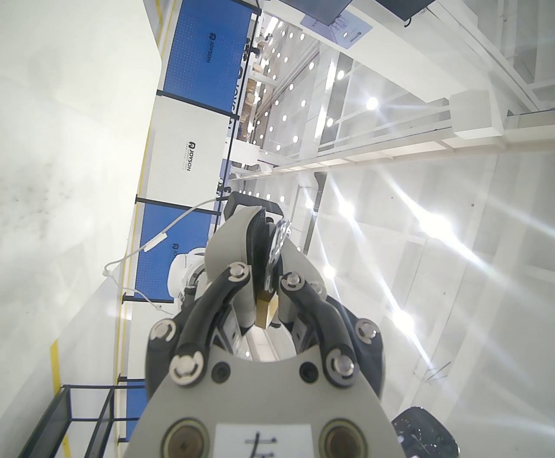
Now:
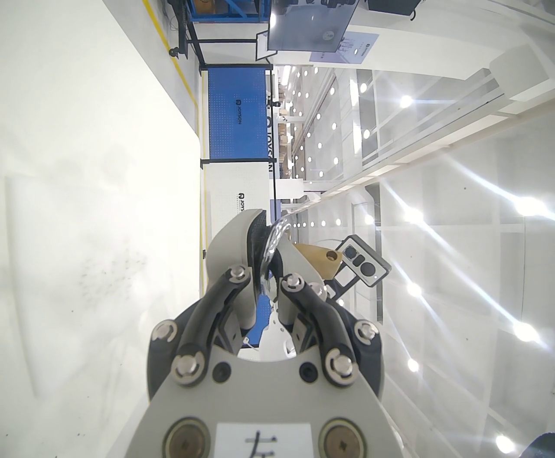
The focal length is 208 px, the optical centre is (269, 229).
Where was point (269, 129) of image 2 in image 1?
[238, 81]
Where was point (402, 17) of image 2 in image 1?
[398, 19]
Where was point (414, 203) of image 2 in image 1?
[350, 199]
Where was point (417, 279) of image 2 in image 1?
[334, 263]
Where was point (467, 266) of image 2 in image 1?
[374, 262]
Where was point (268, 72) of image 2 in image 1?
[254, 16]
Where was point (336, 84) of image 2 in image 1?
[317, 60]
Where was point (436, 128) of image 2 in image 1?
[388, 138]
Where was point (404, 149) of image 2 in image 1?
[357, 149]
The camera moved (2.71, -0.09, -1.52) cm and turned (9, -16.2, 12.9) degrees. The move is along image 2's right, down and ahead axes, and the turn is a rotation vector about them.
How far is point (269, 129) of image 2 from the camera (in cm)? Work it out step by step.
In image 1: (238, 81)
Lens distortion: small
Without the rotation = (238, 81) rotated by (-9, 16.2, -12.9) degrees = (271, 131)
Parallax in x = 271 - 269 = 2 px, too small to triangulate
Depth by eye ≈ 313.6 cm
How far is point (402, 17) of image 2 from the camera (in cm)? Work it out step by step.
In image 1: (398, 19)
Lens distortion: too large to triangulate
Depth by eye ≈ 241.3 cm
